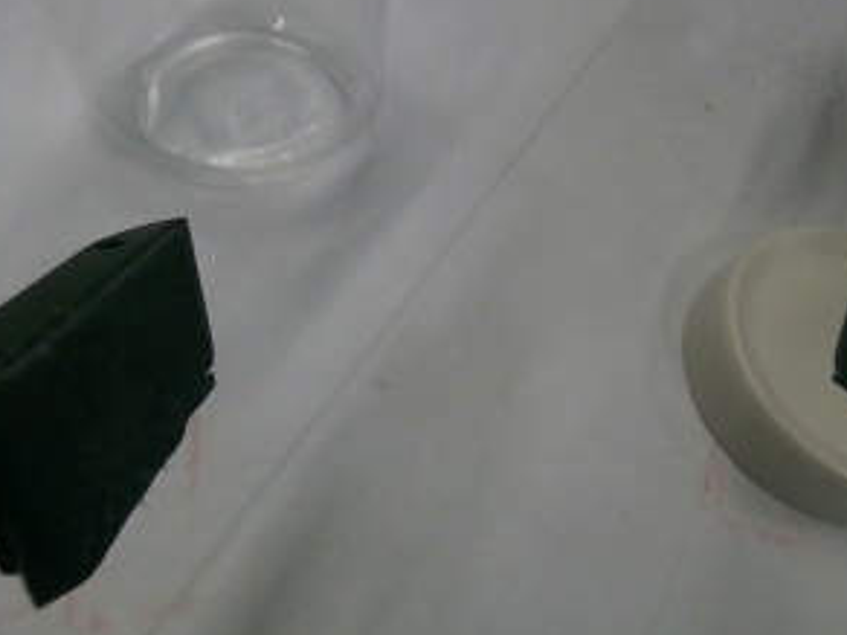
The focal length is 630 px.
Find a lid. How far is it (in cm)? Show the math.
Location: (799, 372)
Edge pixels: (754, 244), (842, 523)
Size in the image = √((842 - 754)² + (523 - 244)²) = 293 px
Real size ≈ 7.7 cm
Depth = focal length · real size / size in the image = 630 · 7.7 / 293 = 16.6 cm
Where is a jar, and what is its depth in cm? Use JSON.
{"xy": [256, 91], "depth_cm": 19.9}
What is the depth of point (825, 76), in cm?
26.2
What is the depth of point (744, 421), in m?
0.160
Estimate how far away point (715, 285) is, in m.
0.178
